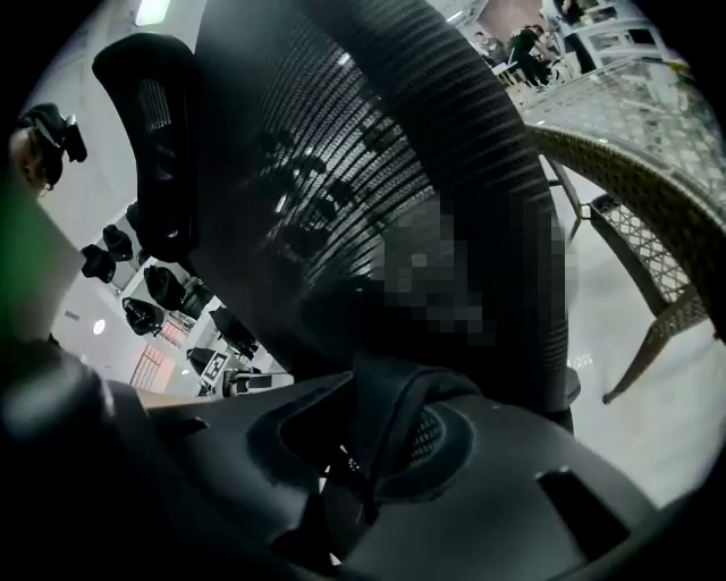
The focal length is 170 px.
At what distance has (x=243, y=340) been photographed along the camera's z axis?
2.447 feet

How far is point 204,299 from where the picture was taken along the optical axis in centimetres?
80.3

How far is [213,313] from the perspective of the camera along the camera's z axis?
677 millimetres

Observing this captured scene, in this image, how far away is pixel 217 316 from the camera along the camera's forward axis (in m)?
0.671

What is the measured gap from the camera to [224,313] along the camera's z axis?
67.7 centimetres
